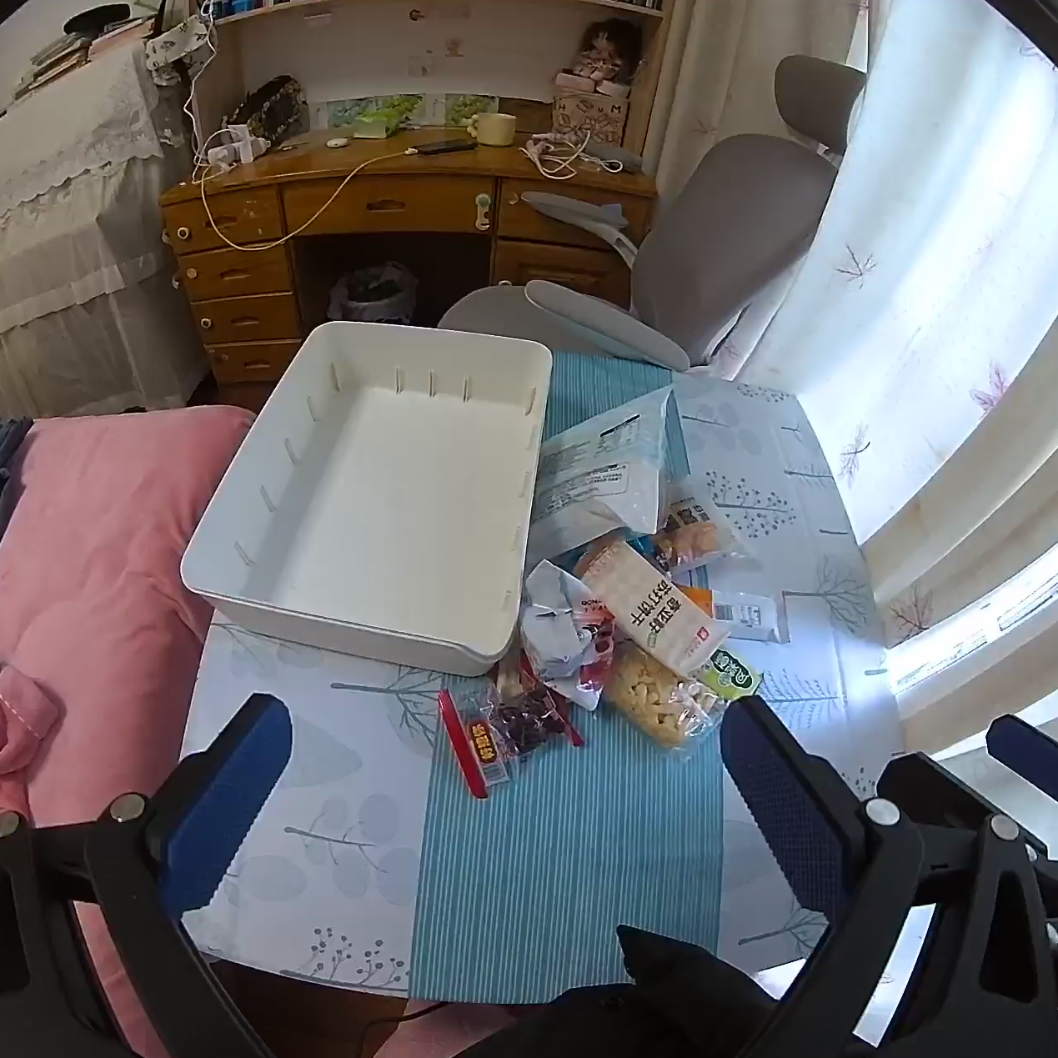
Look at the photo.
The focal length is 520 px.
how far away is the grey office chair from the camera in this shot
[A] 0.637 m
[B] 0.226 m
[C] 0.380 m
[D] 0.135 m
[A] 0.637 m
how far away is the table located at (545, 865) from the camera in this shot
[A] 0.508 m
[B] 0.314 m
[B] 0.314 m
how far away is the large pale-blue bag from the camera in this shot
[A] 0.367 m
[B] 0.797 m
[A] 0.367 m
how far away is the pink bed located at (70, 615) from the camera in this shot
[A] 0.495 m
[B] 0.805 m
[A] 0.495 m
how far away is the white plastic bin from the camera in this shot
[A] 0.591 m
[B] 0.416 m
[B] 0.416 m
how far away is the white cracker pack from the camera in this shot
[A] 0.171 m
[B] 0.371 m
[B] 0.371 m
